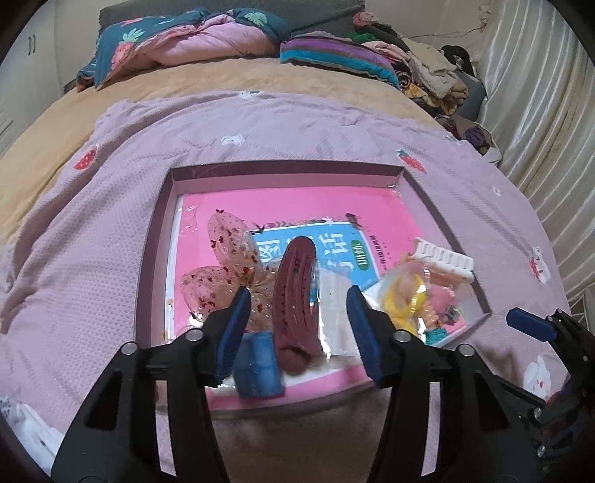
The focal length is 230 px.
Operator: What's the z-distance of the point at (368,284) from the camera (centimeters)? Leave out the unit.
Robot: 20.4
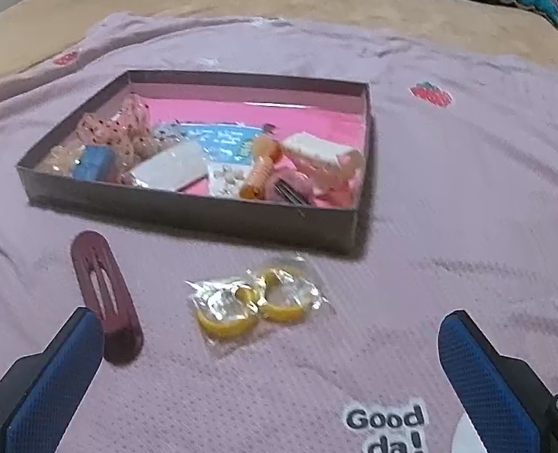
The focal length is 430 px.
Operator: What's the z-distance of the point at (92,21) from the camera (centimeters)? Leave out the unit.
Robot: 88.5
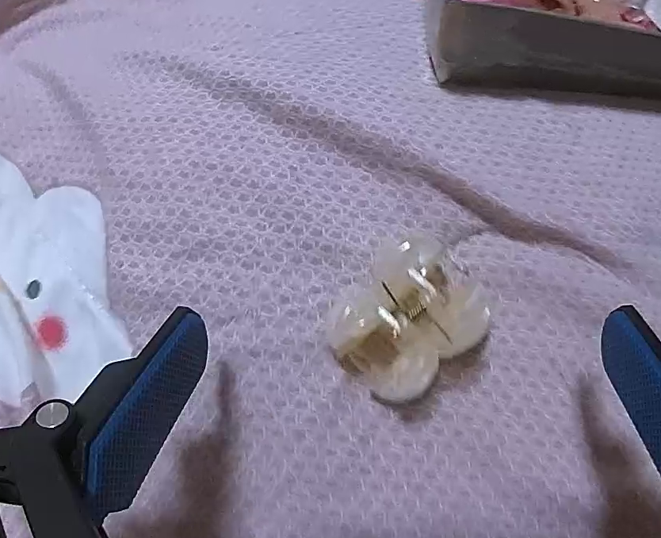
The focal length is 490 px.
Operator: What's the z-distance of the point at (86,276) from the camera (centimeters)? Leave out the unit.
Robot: 15.7
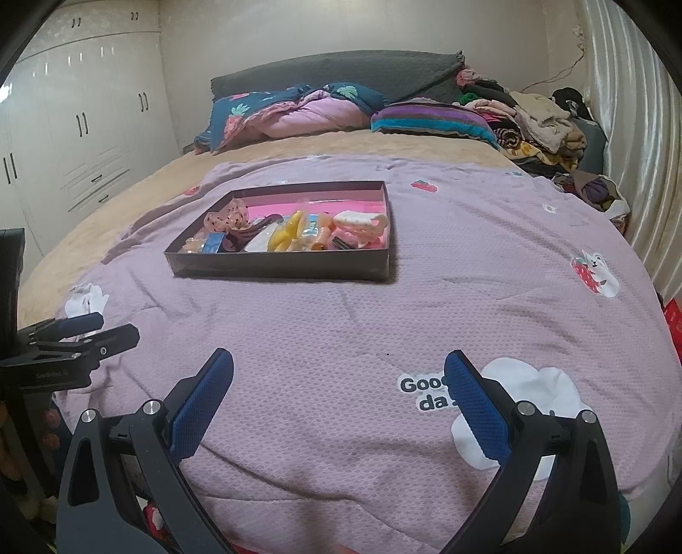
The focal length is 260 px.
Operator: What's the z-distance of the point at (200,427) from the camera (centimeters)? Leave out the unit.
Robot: 7.1
